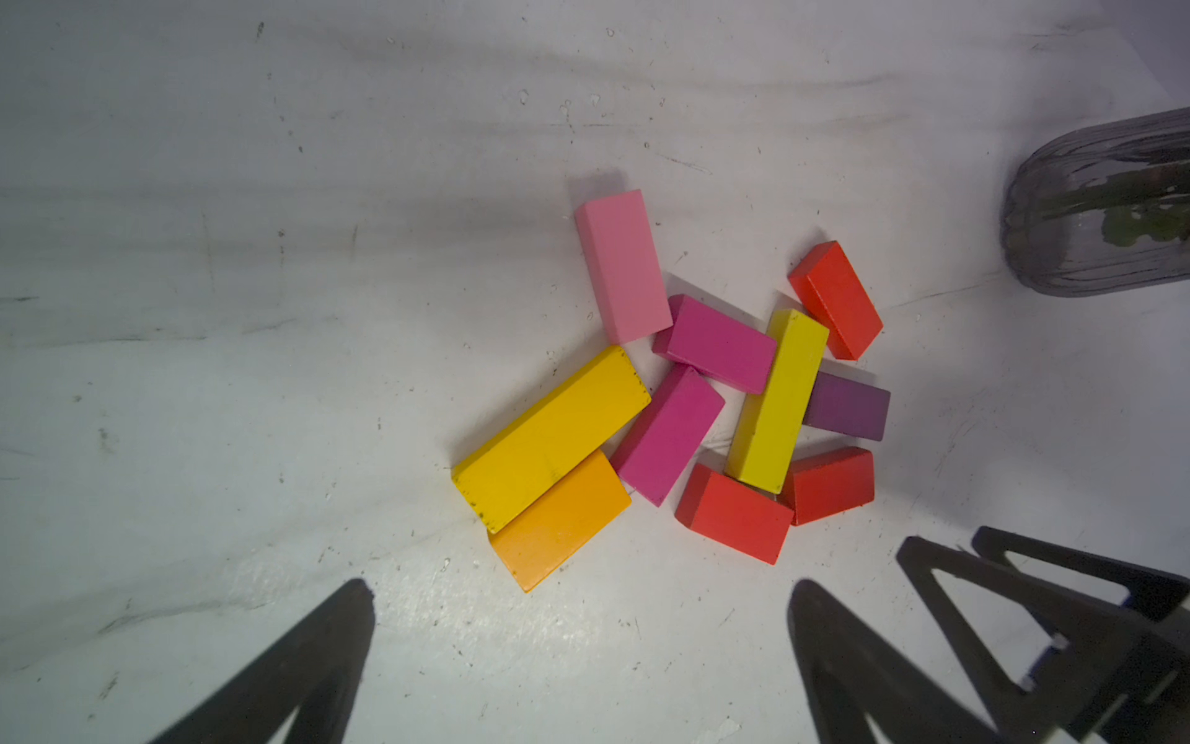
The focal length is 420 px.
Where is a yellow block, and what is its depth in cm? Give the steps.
Position in the image: (527, 458)
Edges: (470, 504), (636, 374)
Apparent size = √((636 - 470)² + (504 - 374)²) = 211 px
Real size ≈ 8.7 cm
Distance = focal length · real size / apparent size = 420 · 8.7 / 211 = 17.3 cm
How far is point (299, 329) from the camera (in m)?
0.158
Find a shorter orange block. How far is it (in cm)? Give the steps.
Position in the image: (535, 544)
Edges: (506, 565), (617, 477)
Apparent size = √((617 - 506)² + (565 - 477)²) = 142 px
Real size ≈ 5.8 cm
Distance = focal length · real size / apparent size = 420 · 5.8 / 142 = 17.2 cm
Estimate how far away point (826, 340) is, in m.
0.226
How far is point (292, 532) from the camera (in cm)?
16.1
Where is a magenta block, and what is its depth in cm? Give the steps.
Position in the image: (663, 440)
Edges: (632, 486), (704, 379)
Apparent size = √((704 - 632)² + (486 - 379)²) = 129 px
Real size ≈ 5.9 cm
Distance = focal length · real size / apparent size = 420 · 5.9 / 129 = 19.2 cm
